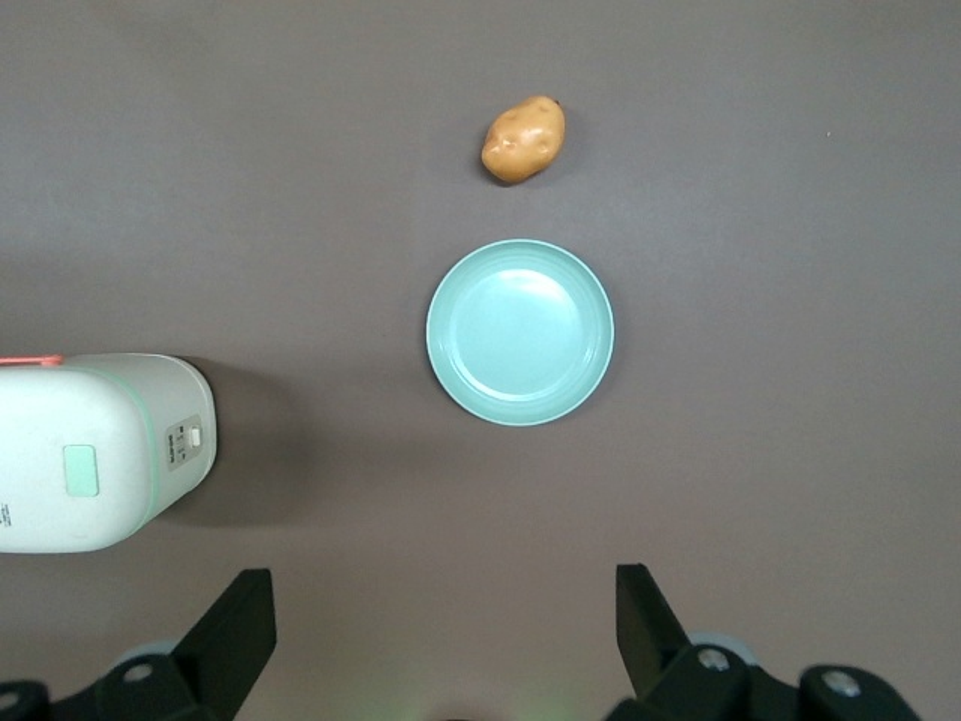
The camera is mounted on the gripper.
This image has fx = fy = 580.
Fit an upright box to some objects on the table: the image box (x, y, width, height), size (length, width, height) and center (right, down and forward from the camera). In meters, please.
light blue plate: [426, 239, 188, 188]; [0.193, 0.191, 0.021]; [0.042, -0.029, 0.626] m

